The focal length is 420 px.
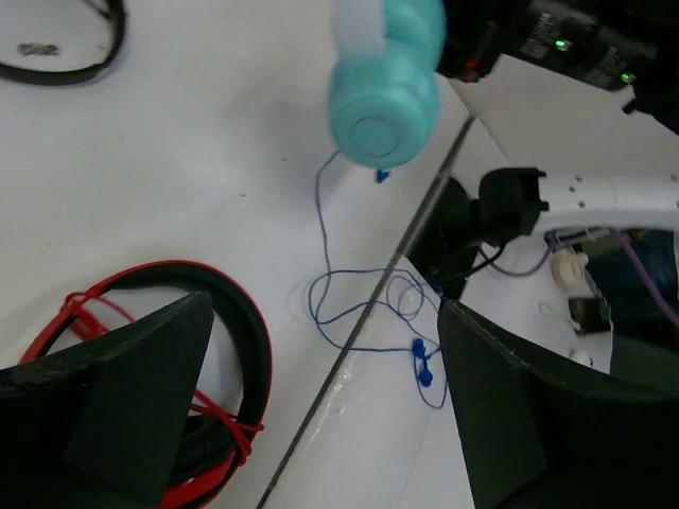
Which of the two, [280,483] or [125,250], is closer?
[125,250]

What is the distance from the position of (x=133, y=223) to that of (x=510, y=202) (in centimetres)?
40.7

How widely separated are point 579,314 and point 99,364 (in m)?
0.945

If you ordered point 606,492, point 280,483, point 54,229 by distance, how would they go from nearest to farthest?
point 606,492
point 54,229
point 280,483

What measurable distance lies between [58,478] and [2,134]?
33.3 cm

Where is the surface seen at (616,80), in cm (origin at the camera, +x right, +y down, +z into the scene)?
(21.2, -13.6, 31.5)

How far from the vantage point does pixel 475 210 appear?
55.9cm

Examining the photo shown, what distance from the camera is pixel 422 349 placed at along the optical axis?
0.519m

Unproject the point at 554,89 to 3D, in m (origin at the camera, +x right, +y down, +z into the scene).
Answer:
(0.363, -0.285, 0.697)

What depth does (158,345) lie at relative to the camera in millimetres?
109

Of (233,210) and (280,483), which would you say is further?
(233,210)

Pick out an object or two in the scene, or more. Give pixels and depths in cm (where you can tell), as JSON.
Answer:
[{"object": "cable", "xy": [350, 308]}, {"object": "cup", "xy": [382, 90], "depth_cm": 24.5}]

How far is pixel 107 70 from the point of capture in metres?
0.365

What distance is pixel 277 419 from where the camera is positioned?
1.265 ft

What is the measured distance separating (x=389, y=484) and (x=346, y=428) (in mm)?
84

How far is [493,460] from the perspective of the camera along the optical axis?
0.096m

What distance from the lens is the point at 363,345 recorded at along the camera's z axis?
47.0 cm

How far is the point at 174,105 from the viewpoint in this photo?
0.399m
